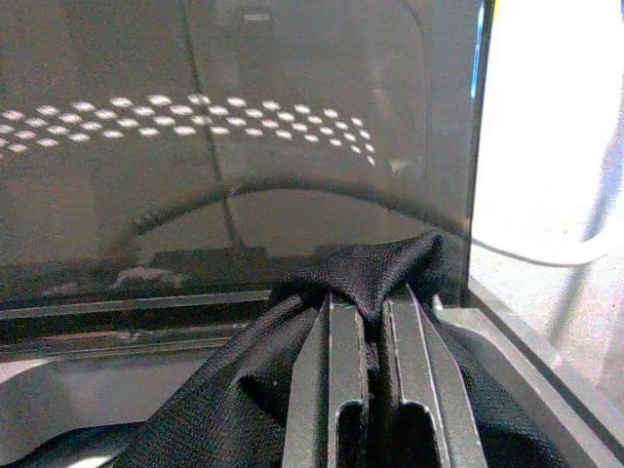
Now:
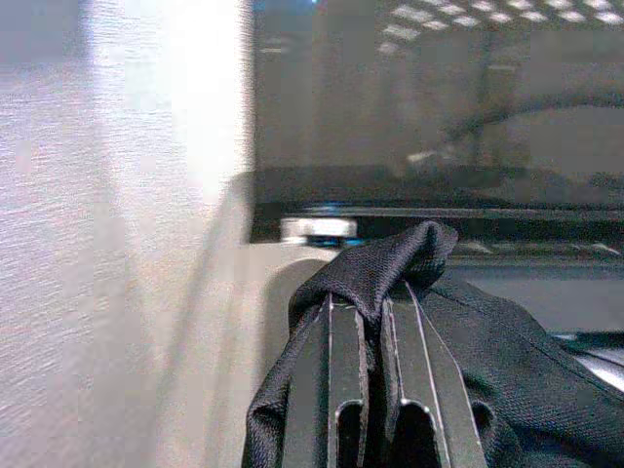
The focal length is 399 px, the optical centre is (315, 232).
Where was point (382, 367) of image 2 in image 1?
on the gripper
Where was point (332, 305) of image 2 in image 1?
on the gripper
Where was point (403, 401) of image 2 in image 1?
on the gripper
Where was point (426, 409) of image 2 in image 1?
on the gripper
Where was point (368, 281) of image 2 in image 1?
on the gripper
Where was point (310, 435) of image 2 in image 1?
on the gripper
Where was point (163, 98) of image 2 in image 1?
out of view
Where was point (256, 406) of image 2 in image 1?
on the gripper
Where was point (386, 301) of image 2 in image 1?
on the gripper
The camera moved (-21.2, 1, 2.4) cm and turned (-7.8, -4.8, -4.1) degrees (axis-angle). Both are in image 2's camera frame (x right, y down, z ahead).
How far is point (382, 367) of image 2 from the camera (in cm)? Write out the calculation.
Same point in image 1: it moves with the camera, so can't triangulate
Estimated depth ≈ 7.7 cm
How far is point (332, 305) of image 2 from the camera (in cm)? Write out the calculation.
Same point in image 1: it moves with the camera, so can't triangulate
Estimated depth ≈ 8.7 cm
